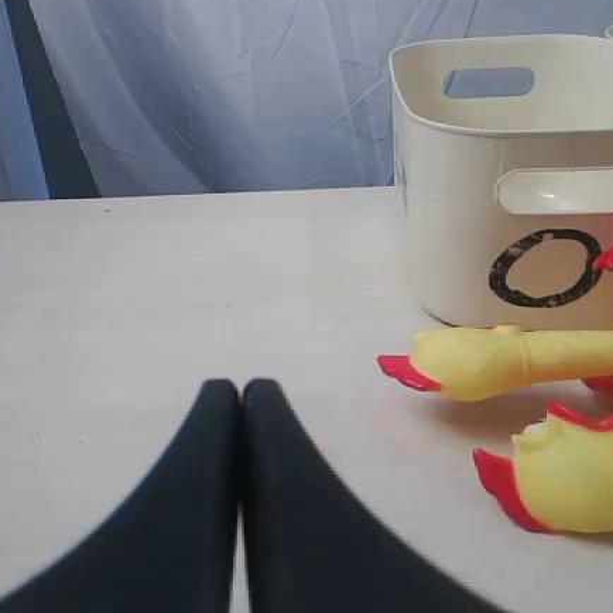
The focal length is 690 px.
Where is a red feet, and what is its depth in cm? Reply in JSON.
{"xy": [396, 366], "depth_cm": 38.5}
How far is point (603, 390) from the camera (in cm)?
38.6
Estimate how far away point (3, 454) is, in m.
0.403
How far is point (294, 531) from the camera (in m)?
0.073
